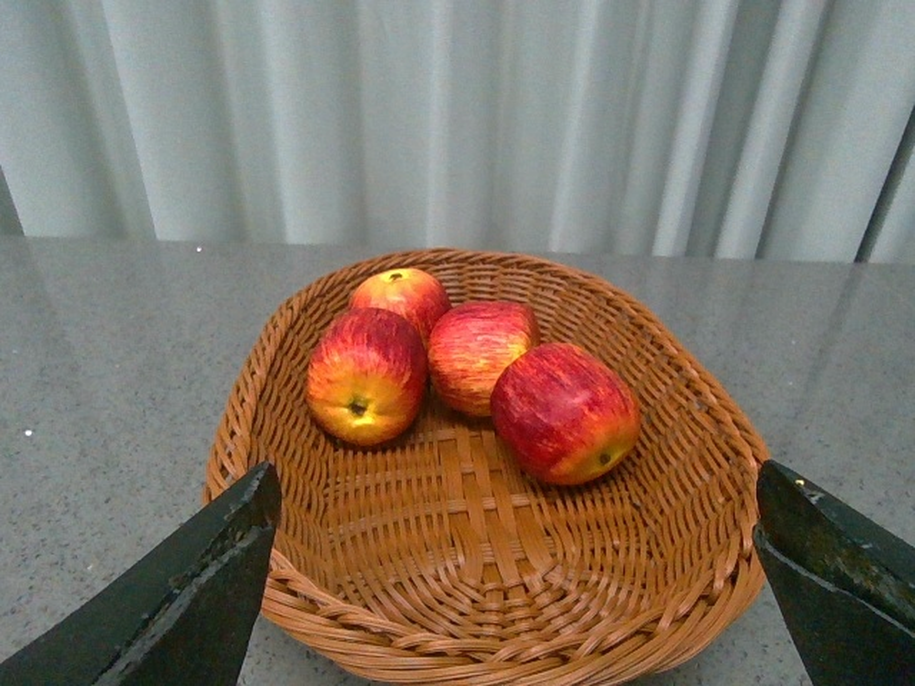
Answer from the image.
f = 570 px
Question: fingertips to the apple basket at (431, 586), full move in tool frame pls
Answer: Left by 20 millimetres; down by 138 millimetres; forward by 82 millimetres

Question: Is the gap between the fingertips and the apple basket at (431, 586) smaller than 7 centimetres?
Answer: No

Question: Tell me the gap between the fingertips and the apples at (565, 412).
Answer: Approximately 169 millimetres

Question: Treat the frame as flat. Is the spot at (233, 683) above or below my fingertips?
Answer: Below

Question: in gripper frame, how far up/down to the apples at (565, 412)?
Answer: Down by 88 millimetres

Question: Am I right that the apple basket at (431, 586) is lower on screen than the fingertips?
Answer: Yes

